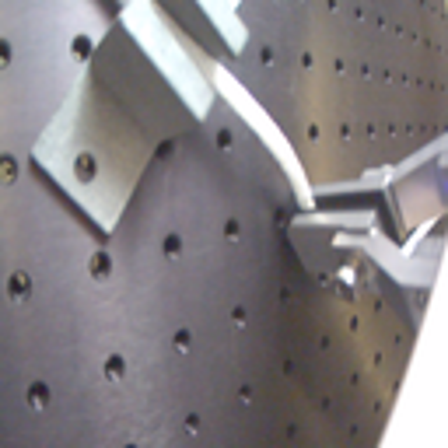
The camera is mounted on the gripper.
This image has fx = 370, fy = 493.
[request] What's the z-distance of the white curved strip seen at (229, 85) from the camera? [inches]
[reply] 4.4 inches.
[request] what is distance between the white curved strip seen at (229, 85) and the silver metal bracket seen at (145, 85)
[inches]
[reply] 1.2 inches.
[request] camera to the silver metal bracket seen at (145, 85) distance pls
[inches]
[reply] 3.6 inches.
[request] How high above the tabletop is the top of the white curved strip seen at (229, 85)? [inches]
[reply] 0.7 inches.
